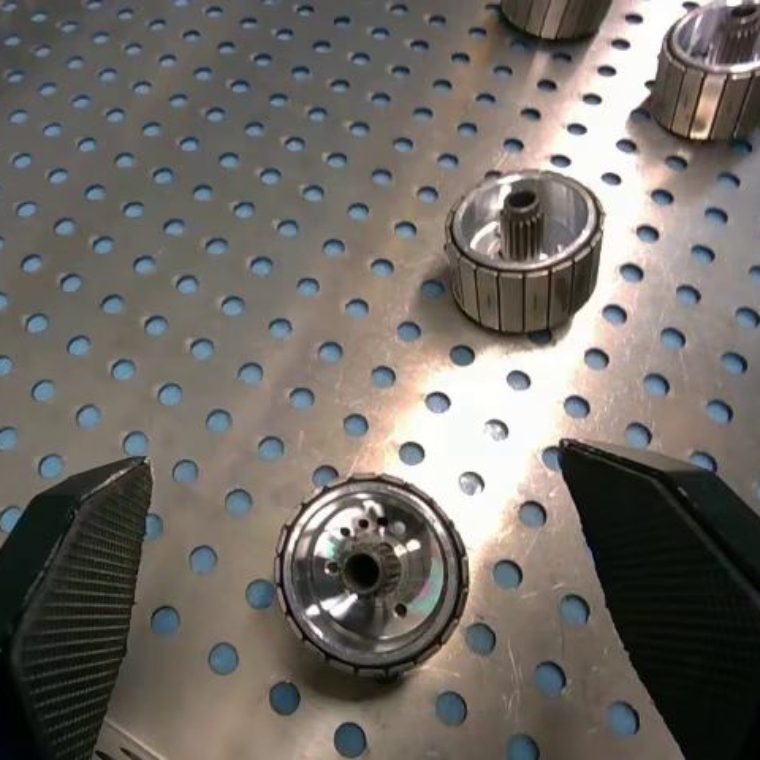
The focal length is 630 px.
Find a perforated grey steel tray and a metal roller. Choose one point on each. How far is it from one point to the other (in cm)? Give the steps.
Perforated grey steel tray: pixel (97, 230), depth ~ 19.3 cm
Metal roller: pixel (523, 246), depth ~ 14.9 cm
Gap in the image plane ~ 11.8 cm
Depth gap = 19.3 - 14.9 = 4.4 cm
Total distance = sqrt(gap in the image plane**2 + depth gap**2) = sqrt(11.8**2 + 4.4**2) = 12.6 cm
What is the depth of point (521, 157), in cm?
19.2
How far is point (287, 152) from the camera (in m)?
0.199
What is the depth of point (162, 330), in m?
0.176
